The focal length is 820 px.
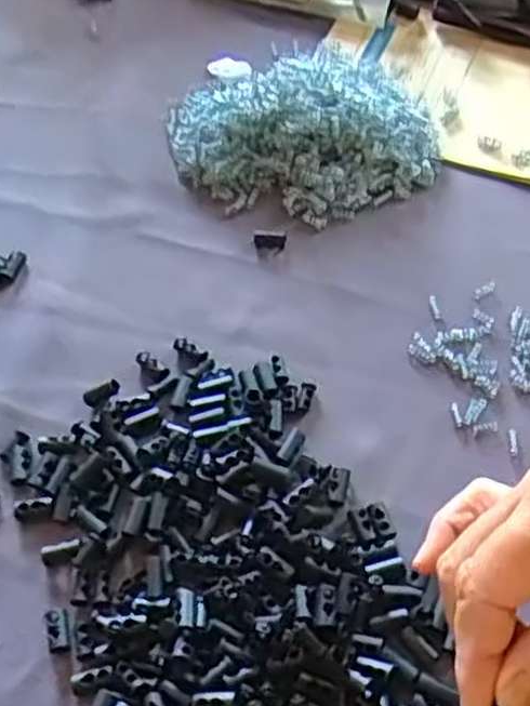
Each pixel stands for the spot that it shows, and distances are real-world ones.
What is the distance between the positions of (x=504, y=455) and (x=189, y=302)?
0.636 feet

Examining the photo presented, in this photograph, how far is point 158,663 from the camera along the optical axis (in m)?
0.345

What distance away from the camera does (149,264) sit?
0.491m

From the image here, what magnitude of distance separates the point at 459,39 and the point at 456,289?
8.59 inches

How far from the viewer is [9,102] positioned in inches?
22.87

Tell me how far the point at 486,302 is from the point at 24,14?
0.407m

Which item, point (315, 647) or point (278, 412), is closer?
point (315, 647)

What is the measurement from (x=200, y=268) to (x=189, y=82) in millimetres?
159

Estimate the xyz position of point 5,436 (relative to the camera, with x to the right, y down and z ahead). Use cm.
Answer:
(-12.9, 4.3, 42.4)

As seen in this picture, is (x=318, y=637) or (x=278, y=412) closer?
(x=318, y=637)

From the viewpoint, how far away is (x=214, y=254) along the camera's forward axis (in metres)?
0.486

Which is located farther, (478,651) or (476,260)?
(476,260)

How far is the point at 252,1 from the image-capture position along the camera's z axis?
2.022ft

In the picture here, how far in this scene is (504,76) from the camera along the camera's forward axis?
562 millimetres

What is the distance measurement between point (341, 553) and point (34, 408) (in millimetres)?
180

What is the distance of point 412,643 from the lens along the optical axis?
0.341 meters

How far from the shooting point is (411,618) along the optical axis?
13.63 inches

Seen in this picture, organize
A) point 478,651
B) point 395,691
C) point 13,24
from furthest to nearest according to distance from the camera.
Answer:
point 13,24 → point 395,691 → point 478,651

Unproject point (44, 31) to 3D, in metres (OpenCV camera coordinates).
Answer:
(-0.154, -0.226, 0.617)

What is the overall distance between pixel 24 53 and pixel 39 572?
0.389 m

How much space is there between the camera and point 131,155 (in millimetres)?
543

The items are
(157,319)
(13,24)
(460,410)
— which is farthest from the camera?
(13,24)

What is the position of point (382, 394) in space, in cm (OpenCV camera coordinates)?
(6.1, 2.2, 42.1)
